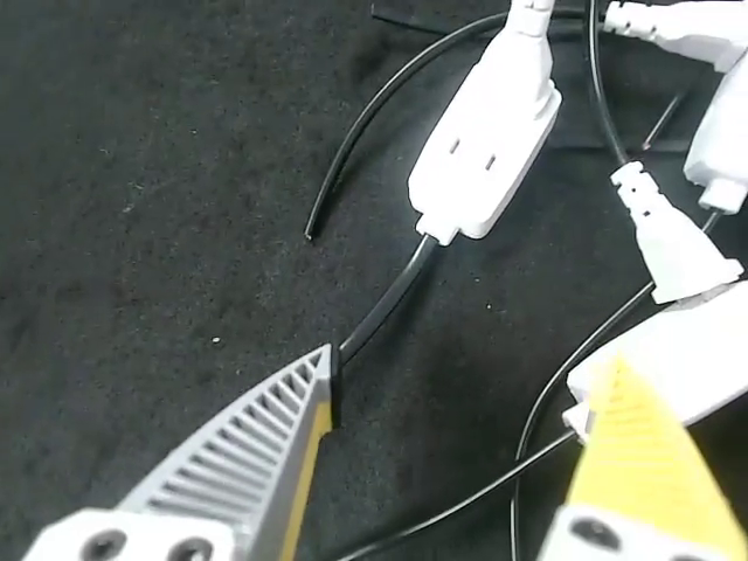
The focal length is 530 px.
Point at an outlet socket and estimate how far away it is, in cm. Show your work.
Position in the image: (485, 127)
Opposite edges: (435, 127), (523, 178)
Span in pixels = sqrt((523 - 435)**2 + (178 - 127)**2) = 102 px
Actual span ~ 3.1 cm
Depth = focal length * actual span / span in pixels = 530 * 3.1 / 102 = 16.1 cm
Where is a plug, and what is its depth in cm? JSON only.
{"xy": [673, 240], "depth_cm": 14.2}
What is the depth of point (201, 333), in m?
0.181
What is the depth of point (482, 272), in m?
0.171
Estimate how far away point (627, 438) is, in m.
0.105
